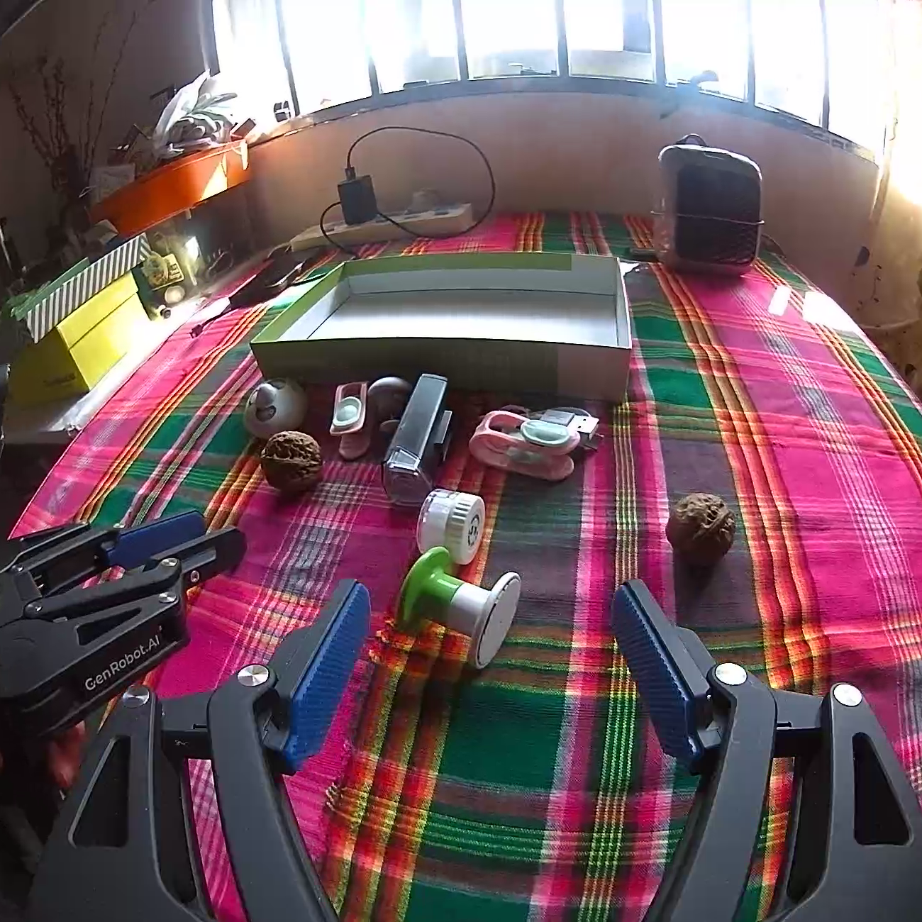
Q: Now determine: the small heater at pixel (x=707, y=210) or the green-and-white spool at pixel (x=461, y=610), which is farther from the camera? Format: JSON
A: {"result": "small heater"}
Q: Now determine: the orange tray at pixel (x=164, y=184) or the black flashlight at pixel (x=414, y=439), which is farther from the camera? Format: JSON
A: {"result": "orange tray"}
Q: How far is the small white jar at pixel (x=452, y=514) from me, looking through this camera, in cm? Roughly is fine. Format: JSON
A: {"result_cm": 16}
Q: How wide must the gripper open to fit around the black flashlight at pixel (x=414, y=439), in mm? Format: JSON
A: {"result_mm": 24}
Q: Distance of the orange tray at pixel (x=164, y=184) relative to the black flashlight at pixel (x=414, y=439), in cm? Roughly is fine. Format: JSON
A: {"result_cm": 58}
